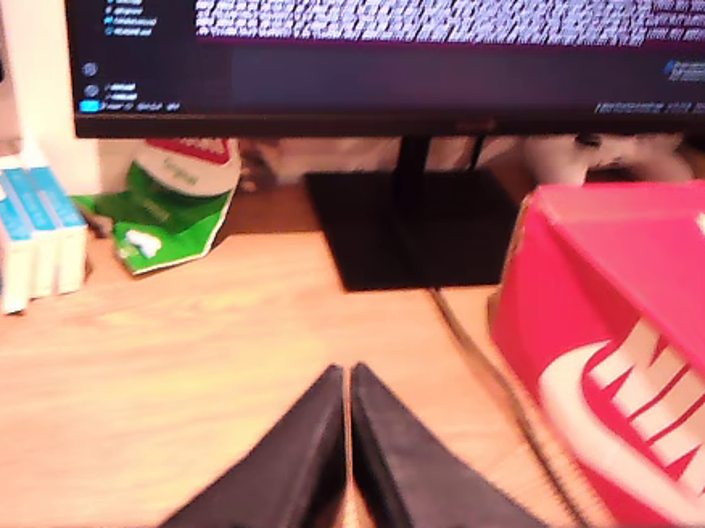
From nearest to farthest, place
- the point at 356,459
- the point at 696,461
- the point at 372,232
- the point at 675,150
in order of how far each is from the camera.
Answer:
the point at 356,459 → the point at 696,461 → the point at 372,232 → the point at 675,150

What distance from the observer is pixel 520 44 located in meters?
0.51

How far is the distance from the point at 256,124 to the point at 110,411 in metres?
0.21

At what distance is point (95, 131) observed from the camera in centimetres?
47.4

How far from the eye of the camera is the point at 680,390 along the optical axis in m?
0.35

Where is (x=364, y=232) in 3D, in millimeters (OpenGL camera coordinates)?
(10, 26, -607)

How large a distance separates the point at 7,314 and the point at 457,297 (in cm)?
31.8

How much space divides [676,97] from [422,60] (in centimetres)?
20.5

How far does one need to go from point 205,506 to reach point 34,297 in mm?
463

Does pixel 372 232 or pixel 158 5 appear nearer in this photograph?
pixel 158 5

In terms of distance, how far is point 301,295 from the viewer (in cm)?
53.6

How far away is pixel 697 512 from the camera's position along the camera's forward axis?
34.2cm

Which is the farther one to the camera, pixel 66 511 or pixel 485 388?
pixel 485 388

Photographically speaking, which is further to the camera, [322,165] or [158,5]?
[322,165]

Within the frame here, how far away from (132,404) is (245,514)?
1.210 feet

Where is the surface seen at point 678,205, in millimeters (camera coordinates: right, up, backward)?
(204, 37, -465)

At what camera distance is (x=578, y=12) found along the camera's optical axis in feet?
1.65

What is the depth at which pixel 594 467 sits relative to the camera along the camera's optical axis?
0.41 m

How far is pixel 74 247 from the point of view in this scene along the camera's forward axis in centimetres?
49.6

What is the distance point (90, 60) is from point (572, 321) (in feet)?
1.09

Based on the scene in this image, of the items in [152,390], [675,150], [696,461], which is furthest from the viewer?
[675,150]

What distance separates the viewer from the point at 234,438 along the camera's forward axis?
0.41m

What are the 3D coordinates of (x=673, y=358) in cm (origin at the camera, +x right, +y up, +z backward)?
(15.0, -4.4, -35.0)
